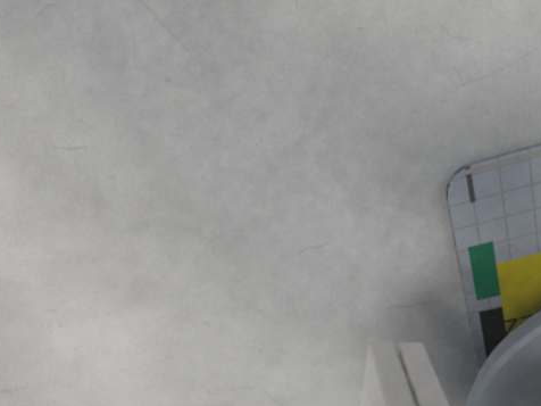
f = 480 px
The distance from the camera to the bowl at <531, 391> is 210 millimetres.
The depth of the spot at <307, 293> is 198 millimetres.
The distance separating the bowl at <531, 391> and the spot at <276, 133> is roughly 159 millimetres.
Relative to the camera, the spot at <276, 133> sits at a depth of 170 millimetres.
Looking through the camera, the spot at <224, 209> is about 183 millimetres away.
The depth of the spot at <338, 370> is 215 millimetres.
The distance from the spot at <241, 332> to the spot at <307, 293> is 35 millimetres.
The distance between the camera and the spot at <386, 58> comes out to 159 millimetres.
